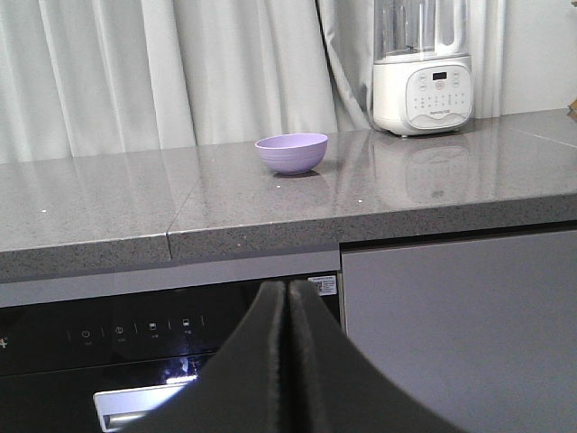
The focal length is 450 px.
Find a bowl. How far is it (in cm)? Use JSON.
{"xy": [289, 153], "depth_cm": 77.0}
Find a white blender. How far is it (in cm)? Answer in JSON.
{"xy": [421, 68], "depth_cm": 97.0}
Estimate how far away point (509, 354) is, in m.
0.69
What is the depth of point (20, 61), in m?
1.13
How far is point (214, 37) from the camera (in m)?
1.15
